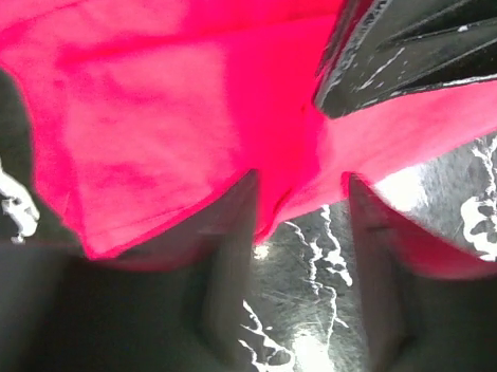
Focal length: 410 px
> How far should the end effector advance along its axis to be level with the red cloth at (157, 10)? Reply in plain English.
Still 86 millimeters.
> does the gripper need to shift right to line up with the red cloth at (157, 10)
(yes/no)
no
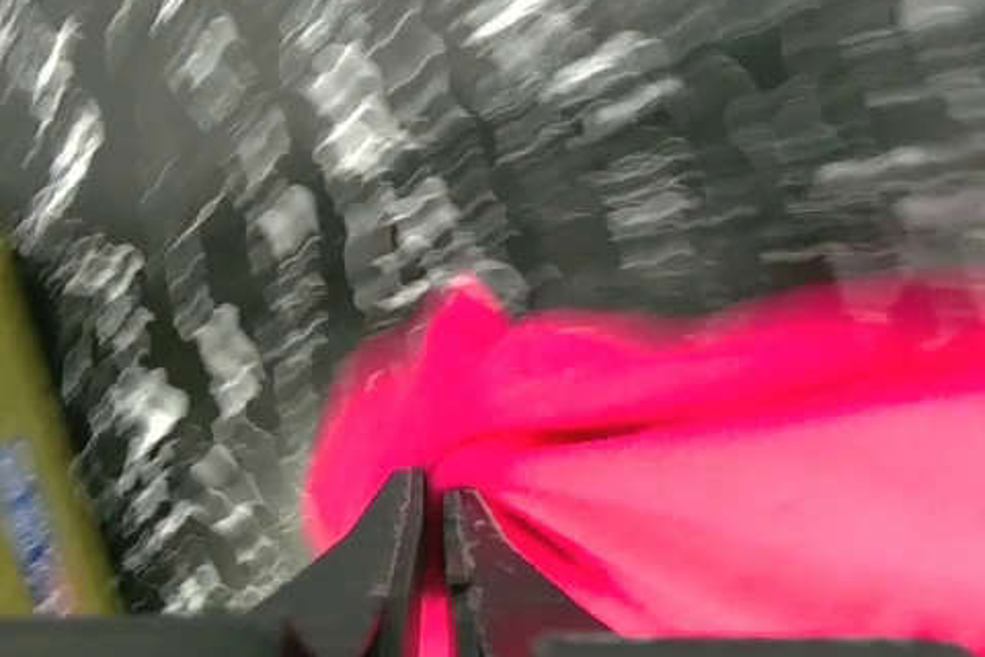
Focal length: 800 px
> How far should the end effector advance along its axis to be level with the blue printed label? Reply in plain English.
Still 118 millimeters.
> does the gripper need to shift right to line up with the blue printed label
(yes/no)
no
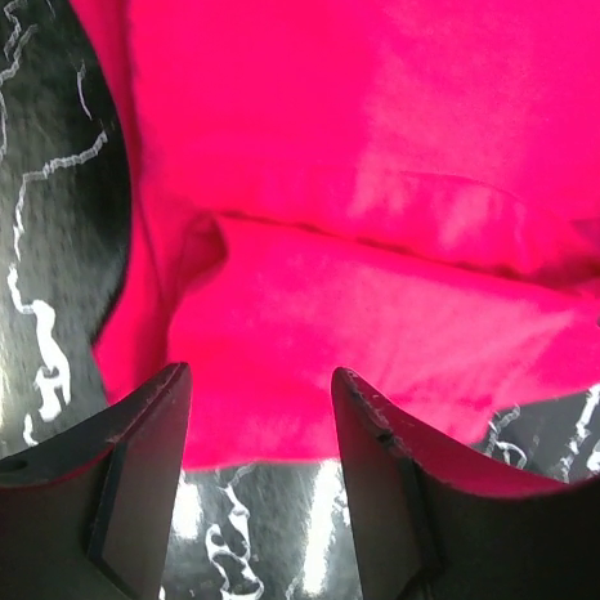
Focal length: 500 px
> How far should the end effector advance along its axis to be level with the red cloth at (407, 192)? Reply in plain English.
Still 100 millimeters.
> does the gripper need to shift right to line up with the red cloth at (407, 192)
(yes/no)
yes
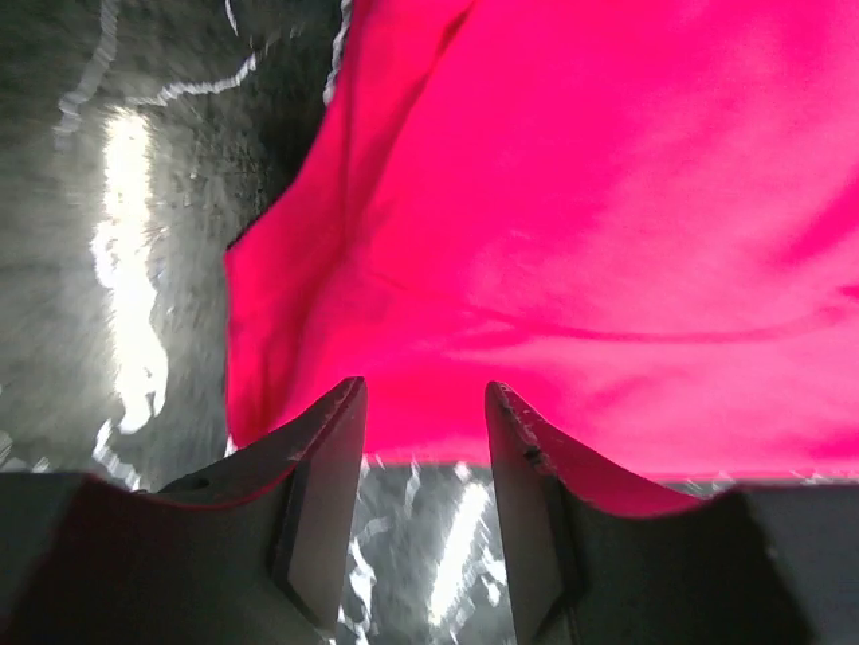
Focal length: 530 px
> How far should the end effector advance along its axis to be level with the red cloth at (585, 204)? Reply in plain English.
Still 53 millimeters.
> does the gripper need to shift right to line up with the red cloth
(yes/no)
yes
